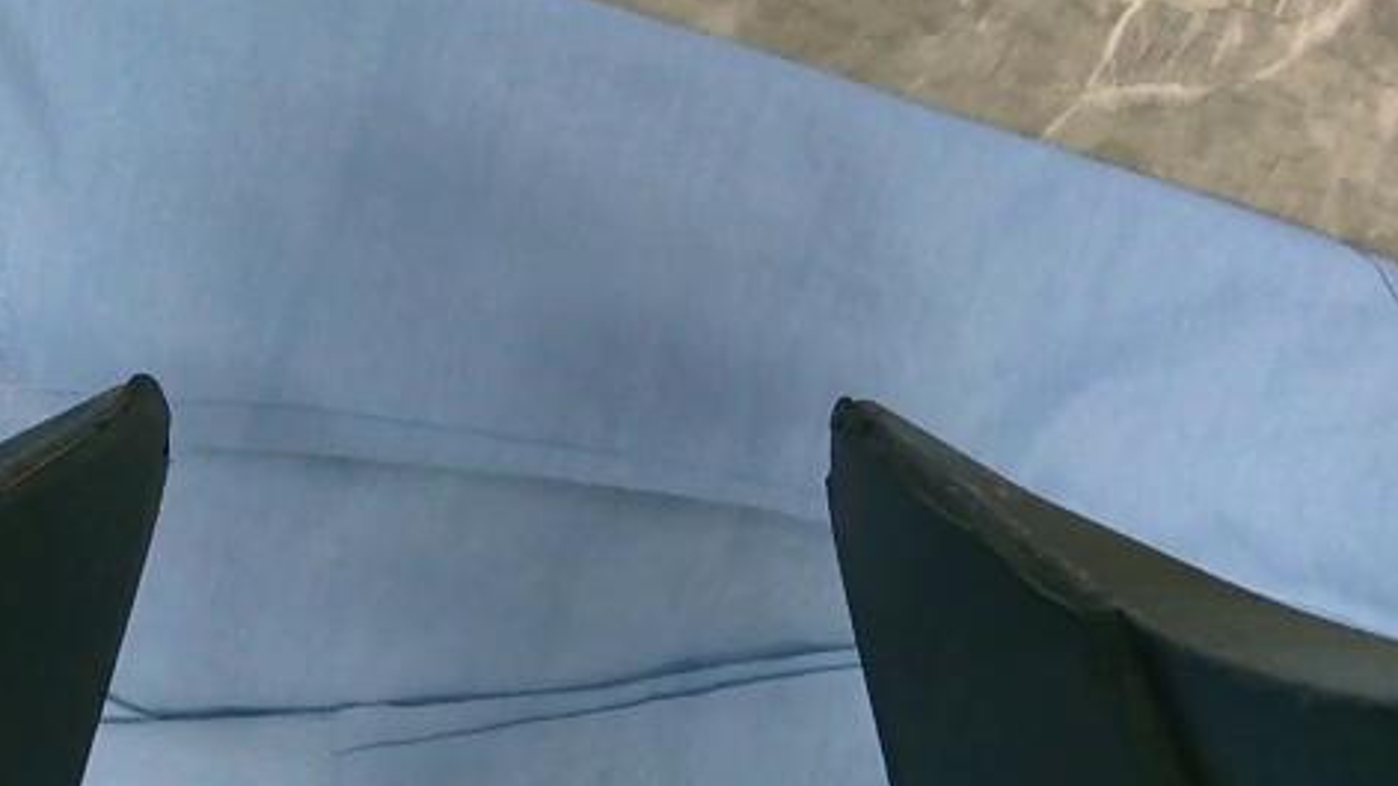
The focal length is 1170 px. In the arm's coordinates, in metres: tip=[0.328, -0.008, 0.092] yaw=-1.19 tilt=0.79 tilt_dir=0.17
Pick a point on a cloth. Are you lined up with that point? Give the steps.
Cloth: at (500, 274)
Where the gripper would land if it went straight down: (431, 328)
Error right in the picture ≈ 0.013 m
Error up in the picture ≈ 0.010 m
Picture right, in the arm's axes = (cos(yaw), sin(yaw)) = (cos(-1.19), sin(-1.19)) = (0.372, -0.928)
Picture up, in the arm's axes = (-sin(yaw), cos(yaw)) = (0.928, 0.372)
Move = error right · picture right + error up · picture up = 0.013 · (0.372, -0.928) + 0.010 · (0.928, 0.372) = (0.014, -0.008) m
Goal = tip + move = (0.328, -0.008) + (0.014, -0.008) = (0.342, -0.016) m
Distance to move = √(0.014² + (-0.008)²) = 0.016 m
Lined up (within 0.02 m)? 0.016 < 0.02, so yes
